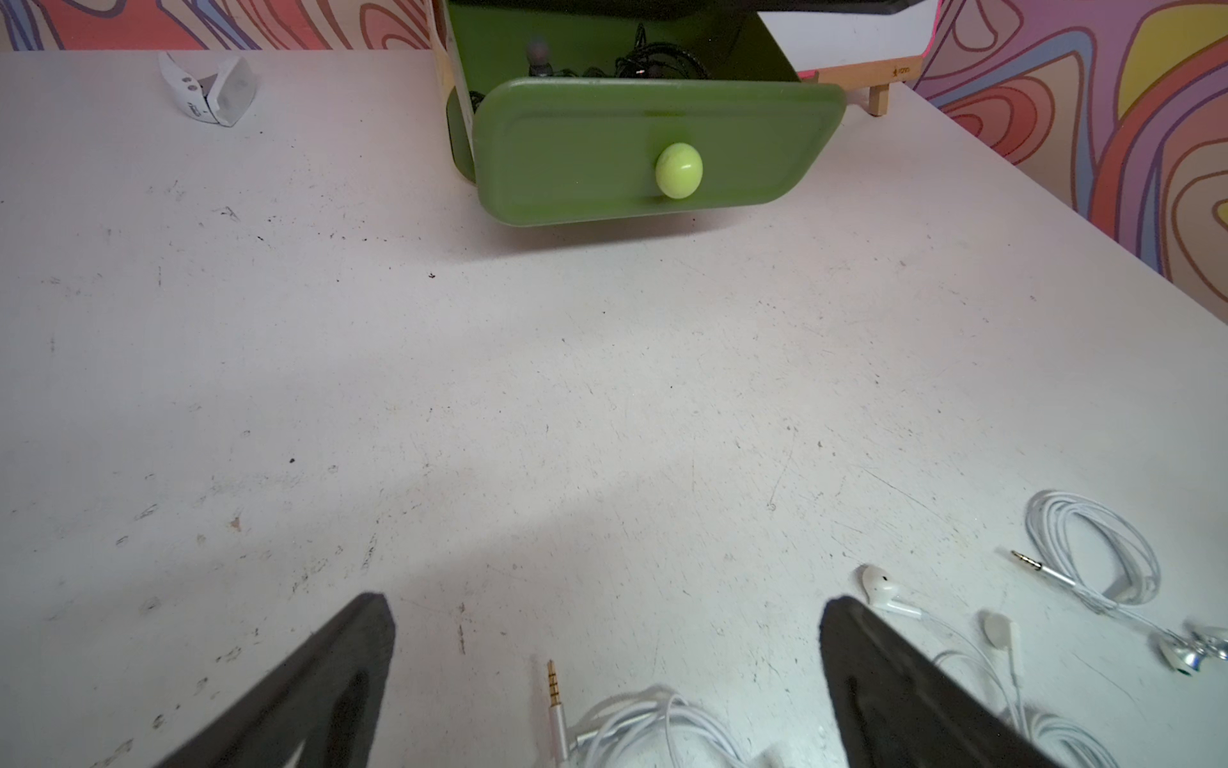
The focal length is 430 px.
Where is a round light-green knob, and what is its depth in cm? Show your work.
Position in the image: (680, 166)
Edge pixels: (655, 170), (702, 170)
Span in pixels = 702 - 655 = 47 px
Real span ≈ 2.3 cm
Depth = focal length · real span / span in pixels = 430 · 2.3 / 47 = 21.0 cm
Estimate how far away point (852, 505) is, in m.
0.243
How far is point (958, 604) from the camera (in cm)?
22.4
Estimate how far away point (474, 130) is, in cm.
17.9
